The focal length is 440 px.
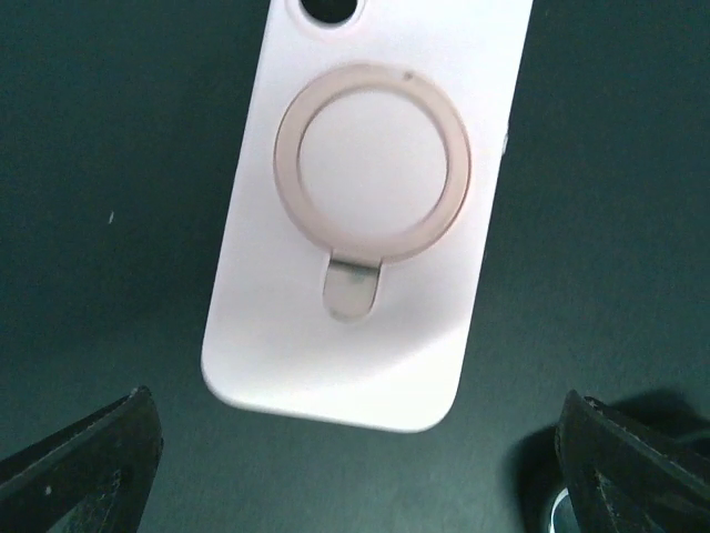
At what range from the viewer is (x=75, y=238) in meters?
0.125

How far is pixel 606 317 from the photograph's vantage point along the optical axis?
5.78 inches

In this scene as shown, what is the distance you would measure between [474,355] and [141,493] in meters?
0.099

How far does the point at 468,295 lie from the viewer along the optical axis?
130 mm

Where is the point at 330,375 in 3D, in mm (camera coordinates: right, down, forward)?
(-8, 30, 126)

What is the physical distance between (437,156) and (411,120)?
0.50 inches

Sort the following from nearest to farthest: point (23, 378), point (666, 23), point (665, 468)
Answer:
point (665, 468) < point (23, 378) < point (666, 23)

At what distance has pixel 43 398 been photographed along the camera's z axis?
125 millimetres

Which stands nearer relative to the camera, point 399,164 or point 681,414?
point 399,164

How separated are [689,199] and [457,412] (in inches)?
4.31

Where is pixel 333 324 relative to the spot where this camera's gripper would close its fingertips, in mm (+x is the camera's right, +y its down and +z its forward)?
(-7, -18, 29)

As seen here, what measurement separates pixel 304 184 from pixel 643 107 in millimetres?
120

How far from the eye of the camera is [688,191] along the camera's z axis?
0.491 feet

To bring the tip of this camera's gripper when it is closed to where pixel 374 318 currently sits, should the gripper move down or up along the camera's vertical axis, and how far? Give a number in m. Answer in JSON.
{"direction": "up", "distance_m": 0.019}

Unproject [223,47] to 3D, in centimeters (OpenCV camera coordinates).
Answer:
(-4.0, -6.6, 12.9)

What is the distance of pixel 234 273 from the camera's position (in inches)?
4.71

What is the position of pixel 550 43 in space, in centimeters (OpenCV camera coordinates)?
(6.4, -7.4, 14.2)

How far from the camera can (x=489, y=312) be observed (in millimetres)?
141

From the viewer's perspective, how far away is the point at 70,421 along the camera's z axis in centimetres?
12.6

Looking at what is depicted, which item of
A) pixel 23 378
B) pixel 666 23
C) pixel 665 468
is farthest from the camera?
pixel 666 23

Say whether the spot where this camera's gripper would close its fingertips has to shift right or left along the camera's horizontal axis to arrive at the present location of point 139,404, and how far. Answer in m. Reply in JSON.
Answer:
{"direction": "left", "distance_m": 0.044}

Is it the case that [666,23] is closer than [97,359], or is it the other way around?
[97,359]

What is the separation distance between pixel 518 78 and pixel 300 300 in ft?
0.329

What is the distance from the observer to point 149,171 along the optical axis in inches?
5.00

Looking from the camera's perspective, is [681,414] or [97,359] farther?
[681,414]

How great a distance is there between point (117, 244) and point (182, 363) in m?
0.040

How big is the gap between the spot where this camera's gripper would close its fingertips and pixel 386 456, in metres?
0.051
